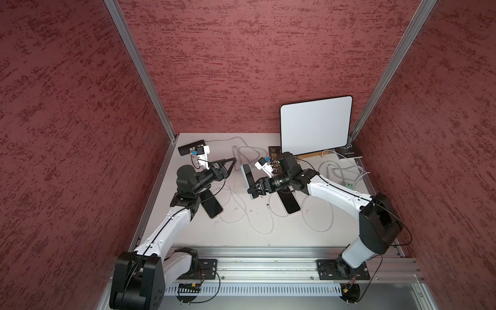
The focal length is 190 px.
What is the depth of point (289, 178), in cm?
67.4
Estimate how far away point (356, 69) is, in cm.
92.1
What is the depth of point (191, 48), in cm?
84.6
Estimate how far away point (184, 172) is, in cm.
60.5
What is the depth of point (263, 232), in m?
0.846
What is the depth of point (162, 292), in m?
0.434
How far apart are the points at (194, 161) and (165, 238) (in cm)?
28.2
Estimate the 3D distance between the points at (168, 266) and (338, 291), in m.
0.630
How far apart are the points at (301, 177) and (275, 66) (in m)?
0.576
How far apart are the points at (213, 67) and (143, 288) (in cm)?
87.4
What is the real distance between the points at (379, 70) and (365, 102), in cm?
19.1
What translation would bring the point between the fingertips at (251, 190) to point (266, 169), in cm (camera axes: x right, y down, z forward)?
6.3, -9.1, -2.4
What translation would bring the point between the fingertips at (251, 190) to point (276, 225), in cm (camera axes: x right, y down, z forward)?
11.5, 18.0, 9.6
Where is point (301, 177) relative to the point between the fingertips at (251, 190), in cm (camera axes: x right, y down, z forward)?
17.3, -7.3, -15.0
